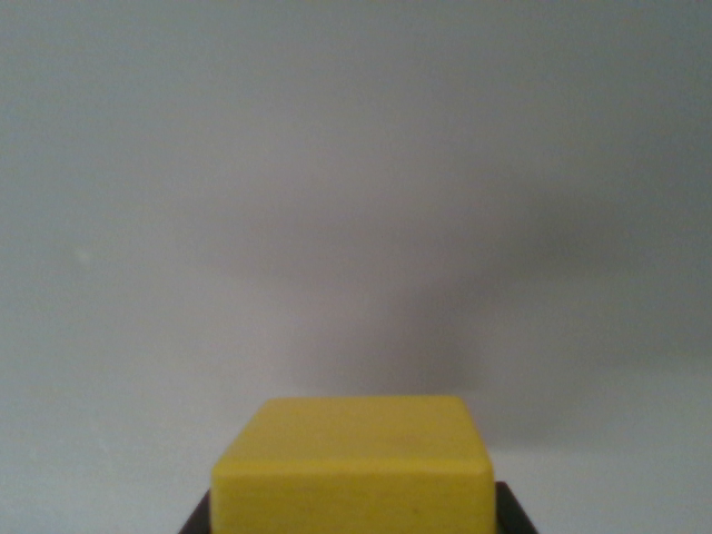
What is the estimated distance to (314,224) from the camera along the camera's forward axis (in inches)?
7.53

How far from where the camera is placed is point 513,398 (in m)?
0.19

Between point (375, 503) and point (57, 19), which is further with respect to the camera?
point (57, 19)

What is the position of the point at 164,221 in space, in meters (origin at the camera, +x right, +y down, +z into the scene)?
(-0.056, -0.015, 0.194)

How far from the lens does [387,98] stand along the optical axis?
18.8 cm

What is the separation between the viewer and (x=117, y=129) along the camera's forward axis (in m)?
0.19

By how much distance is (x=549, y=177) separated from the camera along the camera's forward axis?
0.19 meters

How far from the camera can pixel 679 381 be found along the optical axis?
0.19m

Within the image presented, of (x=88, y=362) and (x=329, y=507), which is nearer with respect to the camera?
(x=329, y=507)

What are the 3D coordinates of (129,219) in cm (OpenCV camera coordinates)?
(-6.6, -1.6, 19.5)

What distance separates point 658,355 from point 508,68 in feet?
0.29

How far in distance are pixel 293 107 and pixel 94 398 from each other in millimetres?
102

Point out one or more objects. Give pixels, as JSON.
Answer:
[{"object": "yellow cube", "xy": [354, 467]}]

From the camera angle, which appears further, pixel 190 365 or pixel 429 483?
pixel 190 365

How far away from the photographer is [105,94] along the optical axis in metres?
0.19

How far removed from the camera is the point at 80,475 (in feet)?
0.66

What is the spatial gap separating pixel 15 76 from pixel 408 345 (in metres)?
0.14

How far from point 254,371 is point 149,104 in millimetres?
81
